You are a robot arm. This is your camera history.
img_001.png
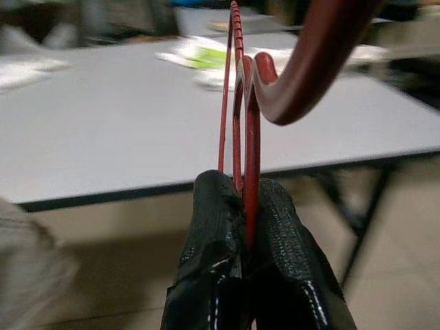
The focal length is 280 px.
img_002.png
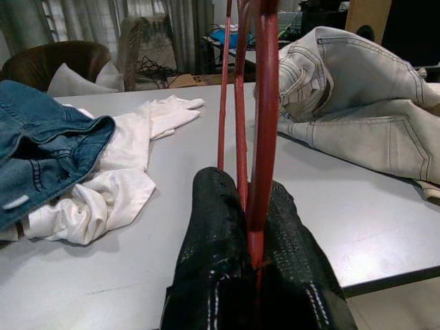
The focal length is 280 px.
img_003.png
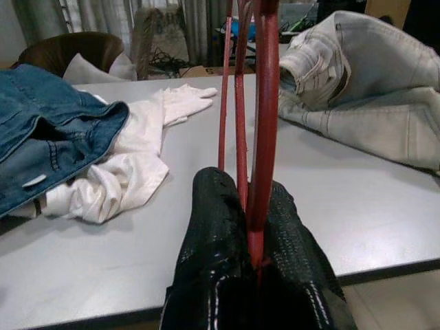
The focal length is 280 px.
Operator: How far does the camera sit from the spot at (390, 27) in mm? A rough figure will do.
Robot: 378 mm
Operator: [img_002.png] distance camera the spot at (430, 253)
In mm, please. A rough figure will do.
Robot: 266 mm
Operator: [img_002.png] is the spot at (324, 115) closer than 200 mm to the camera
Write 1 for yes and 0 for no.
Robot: 0
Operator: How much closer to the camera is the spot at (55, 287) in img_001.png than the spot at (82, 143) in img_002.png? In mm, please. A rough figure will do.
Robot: 69 mm
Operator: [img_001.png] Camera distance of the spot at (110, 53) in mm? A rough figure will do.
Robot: 826 mm
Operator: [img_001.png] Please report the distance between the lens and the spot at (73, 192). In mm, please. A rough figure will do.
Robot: 321 mm
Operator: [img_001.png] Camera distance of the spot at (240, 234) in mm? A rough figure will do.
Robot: 61 mm
